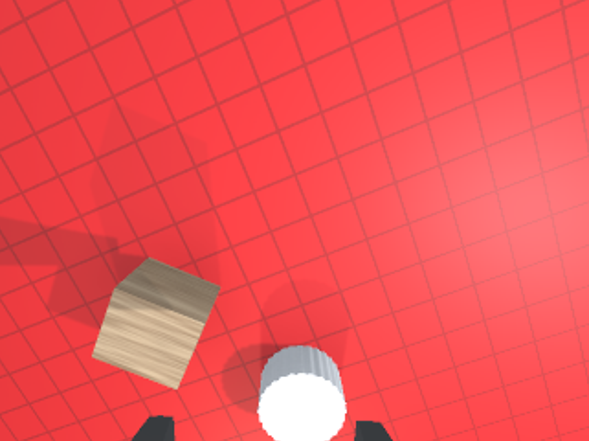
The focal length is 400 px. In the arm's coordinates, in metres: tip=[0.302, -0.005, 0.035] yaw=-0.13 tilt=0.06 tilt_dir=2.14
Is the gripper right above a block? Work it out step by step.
Block: at (155, 322)
Spot straight below the gripper: (277, 277)
Offset right in the image ≈ -0.057 m
Offset up in the image ≈ -0.006 m
Image right, in the arm's axes = (cos(yaw), sin(yaw)) = (cos(-0.13), sin(-0.13)) = (0.992, -0.130)
Image up, in the arm's axes = (-sin(yaw), cos(yaw)) = (0.130, 0.992)
Move = offset right * image right + offset up * image up = -0.057 * (0.992, -0.130) + (-0.006) * (0.130, 0.992) = (-0.057, 0.001) m
New position = tip + move = (0.302, -0.005) + (-0.057, 0.001) = (0.245, -0.004) m
Length of the move = sqrt((-0.057)^2 + 0.001^2) = 0.057 m
Lined up (within 0.02 m)? 0.057 >= 0.02, so no
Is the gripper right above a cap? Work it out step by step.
Cap: at (301, 397)
Spot straight below the gripper: (277, 277)
Offset right in the image ≈ 0.016 m
Offset up in the image ≈ -0.059 m
Image right, in the arm's axes = (cos(yaw), sin(yaw)) = (cos(-0.13), sin(-0.13)) = (0.992, -0.130)
Image up, in the arm's axes = (-sin(yaw), cos(yaw)) = (0.130, 0.992)
Move = offset right * image right + offset up * image up = 0.016 * (0.992, -0.130) + (-0.059) * (0.130, 0.992) = (0.008, -0.061) m
New position = tip + move = (0.302, -0.005) + (0.008, -0.061) = (0.310, -0.066) m
Length of the move = sqrt(0.008^2 + (-0.061)^2) = 0.062 m
Lined up (within 0.02 m)? 0.062 >= 0.02, so no
